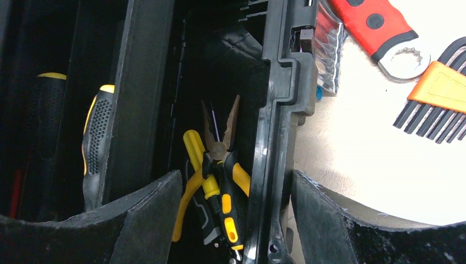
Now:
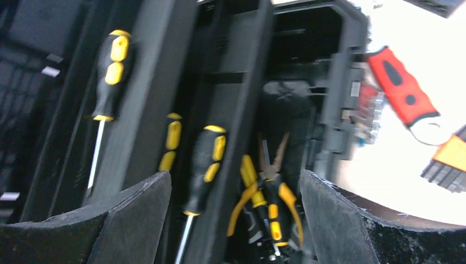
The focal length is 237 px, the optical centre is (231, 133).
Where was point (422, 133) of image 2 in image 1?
[394, 67]
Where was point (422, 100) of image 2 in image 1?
[391, 18]
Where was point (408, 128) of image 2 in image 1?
[375, 63]
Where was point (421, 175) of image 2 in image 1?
[395, 124]
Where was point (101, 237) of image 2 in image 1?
on the gripper
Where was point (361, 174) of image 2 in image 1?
[320, 132]
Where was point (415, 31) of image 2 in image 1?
out of view
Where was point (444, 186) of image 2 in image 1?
[425, 134]
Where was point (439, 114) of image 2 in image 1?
[416, 35]
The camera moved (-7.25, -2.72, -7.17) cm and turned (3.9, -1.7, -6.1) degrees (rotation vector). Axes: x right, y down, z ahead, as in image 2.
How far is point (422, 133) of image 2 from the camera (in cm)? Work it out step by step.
Match in image 1: (394, 67)
Lens distortion: too large to triangulate
Depth ≈ 26.9 cm
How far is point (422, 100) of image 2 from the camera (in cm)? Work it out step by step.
Match in image 1: (391, 18)
Lens distortion: too large to triangulate
Depth ≈ 25.9 cm
